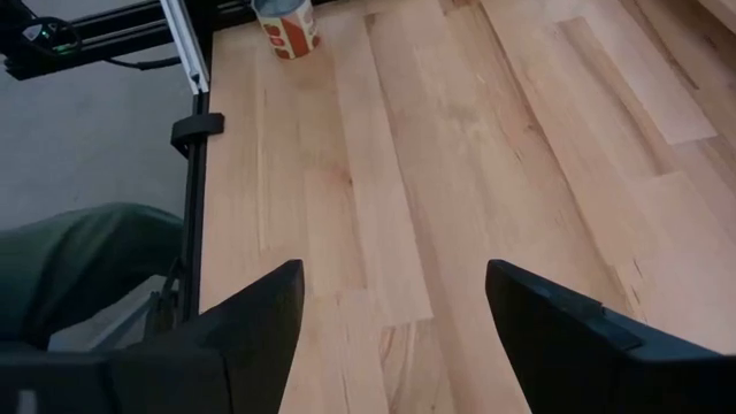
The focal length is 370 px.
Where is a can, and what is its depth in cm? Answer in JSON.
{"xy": [280, 28], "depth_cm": 41.5}
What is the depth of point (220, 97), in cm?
43.7
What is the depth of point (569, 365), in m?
0.070
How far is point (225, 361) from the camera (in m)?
0.058
